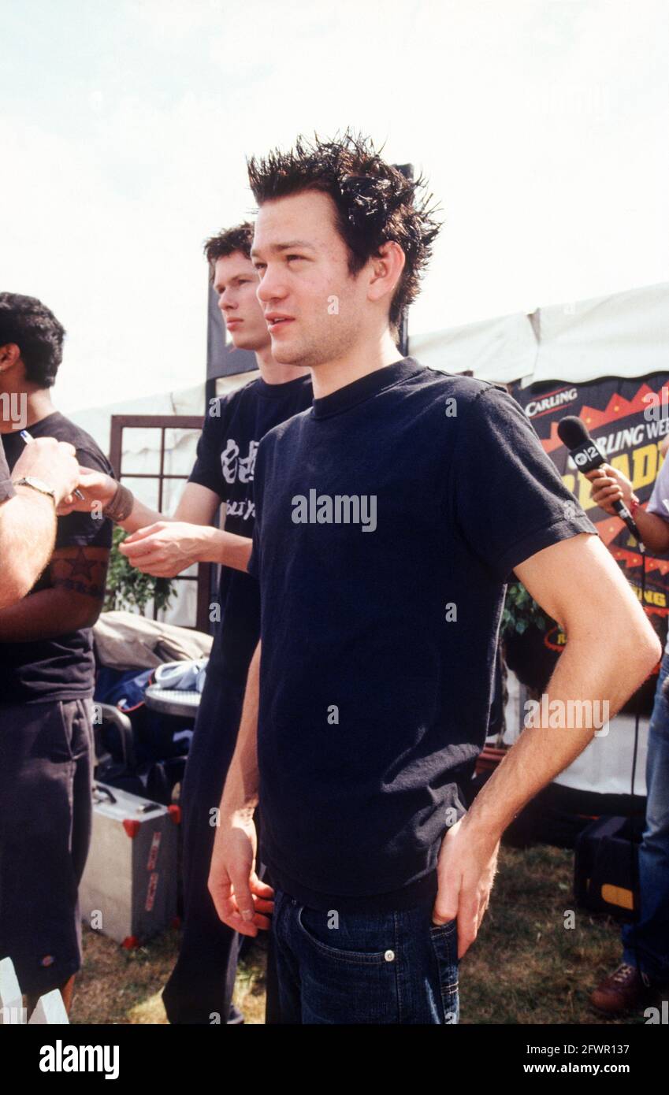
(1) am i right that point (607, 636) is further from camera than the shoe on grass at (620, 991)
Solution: no
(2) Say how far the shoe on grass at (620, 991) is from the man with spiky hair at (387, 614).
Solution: ~1.292m
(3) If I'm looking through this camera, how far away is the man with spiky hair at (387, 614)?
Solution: About 0.984m.
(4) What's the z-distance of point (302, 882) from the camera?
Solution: 1.001m.
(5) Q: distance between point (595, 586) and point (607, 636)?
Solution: They're about 0.051m apart.
